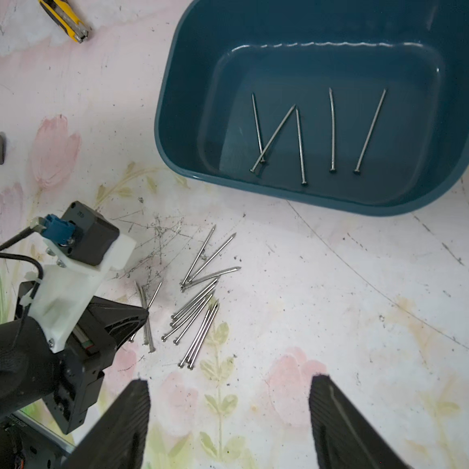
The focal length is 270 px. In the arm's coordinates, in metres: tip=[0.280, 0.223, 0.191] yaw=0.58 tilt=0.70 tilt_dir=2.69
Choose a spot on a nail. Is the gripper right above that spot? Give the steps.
Nail: at (253, 169)
Where the gripper would land: (302, 318)
Error right in the picture ≈ -0.042 m
Error up in the picture ≈ 0.136 m
Picture right, in the arm's axes = (cos(yaw), sin(yaw)) = (cos(0.58), sin(0.58)) = (0.836, 0.548)
Picture up, in the arm's axes = (-sin(yaw), cos(yaw)) = (-0.548, 0.836)
Move = error right * picture right + error up * picture up = -0.042 * (0.836, 0.548) + 0.136 * (-0.548, 0.836) = (-0.110, 0.091) m
New position = tip + move = (0.280, 0.223) + (-0.110, 0.091) = (0.170, 0.314) m
Distance to move = sqrt((-0.110)^2 + 0.091^2) = 0.143 m
Lined up (within 0.02 m)? 0.143 >= 0.02, so no
